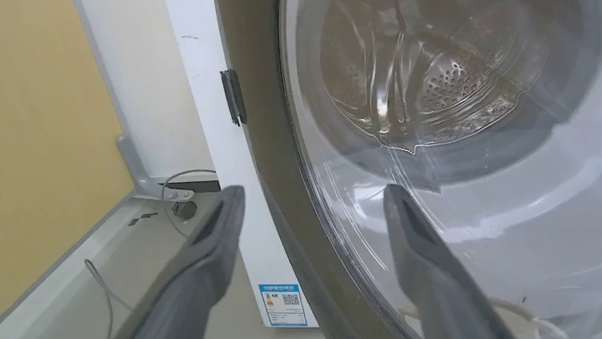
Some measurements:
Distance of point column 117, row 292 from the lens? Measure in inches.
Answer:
33.2
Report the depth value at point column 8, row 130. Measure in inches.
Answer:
30.0
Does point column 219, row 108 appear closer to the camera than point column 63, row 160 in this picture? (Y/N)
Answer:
Y.
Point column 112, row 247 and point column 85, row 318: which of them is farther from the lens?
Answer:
point column 112, row 247
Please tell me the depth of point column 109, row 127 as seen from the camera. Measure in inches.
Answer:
40.5
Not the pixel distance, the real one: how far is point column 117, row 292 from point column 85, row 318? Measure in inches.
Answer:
3.2
